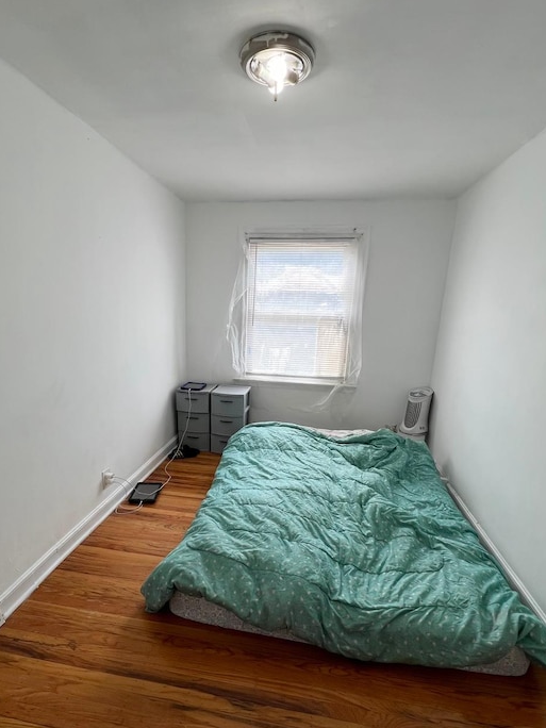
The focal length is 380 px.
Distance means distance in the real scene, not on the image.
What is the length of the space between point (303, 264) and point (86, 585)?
273 centimetres

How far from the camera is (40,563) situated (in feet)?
5.30

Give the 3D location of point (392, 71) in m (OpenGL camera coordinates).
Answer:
(0.42, 1.02, -1.49)

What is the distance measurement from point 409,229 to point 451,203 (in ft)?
1.09

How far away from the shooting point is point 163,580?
143 centimetres

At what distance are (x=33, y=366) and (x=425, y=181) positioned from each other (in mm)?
2598

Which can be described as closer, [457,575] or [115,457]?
[457,575]

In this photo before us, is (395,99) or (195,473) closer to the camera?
(395,99)

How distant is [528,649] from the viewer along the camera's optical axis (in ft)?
4.24

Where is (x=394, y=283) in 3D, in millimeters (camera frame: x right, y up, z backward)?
(977, 634, -3269)

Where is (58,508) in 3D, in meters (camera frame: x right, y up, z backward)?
(-1.06, -0.71, -1.77)

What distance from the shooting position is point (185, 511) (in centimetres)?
227

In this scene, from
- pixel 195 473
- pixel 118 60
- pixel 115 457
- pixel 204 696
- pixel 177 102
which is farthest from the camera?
pixel 195 473

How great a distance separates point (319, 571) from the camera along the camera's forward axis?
149 centimetres

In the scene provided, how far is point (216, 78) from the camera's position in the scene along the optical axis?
154 cm

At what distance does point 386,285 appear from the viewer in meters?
3.28

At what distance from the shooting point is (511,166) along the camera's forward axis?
1.44m

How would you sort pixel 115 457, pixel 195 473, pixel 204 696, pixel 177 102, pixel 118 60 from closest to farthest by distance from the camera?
pixel 204 696 < pixel 118 60 < pixel 177 102 < pixel 115 457 < pixel 195 473

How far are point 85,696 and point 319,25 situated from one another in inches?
87.6

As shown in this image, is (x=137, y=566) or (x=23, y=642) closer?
(x=23, y=642)

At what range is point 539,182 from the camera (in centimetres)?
98

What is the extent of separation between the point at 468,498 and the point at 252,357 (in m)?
2.04

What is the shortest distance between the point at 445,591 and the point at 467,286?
1629mm
